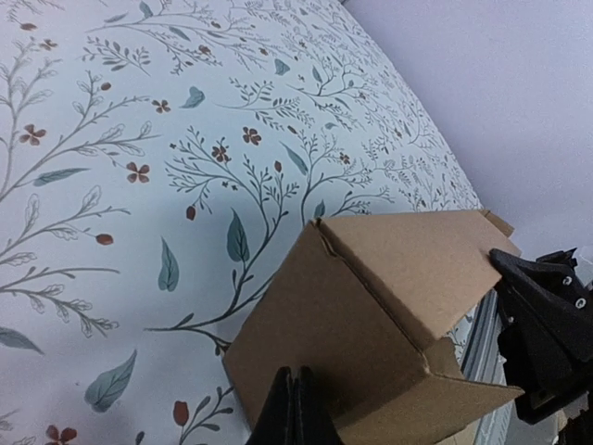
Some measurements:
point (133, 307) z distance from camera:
4.9 inches.
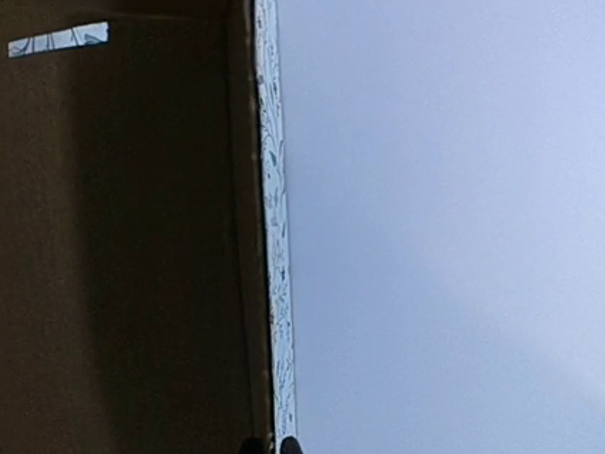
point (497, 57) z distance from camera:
22.8 inches.
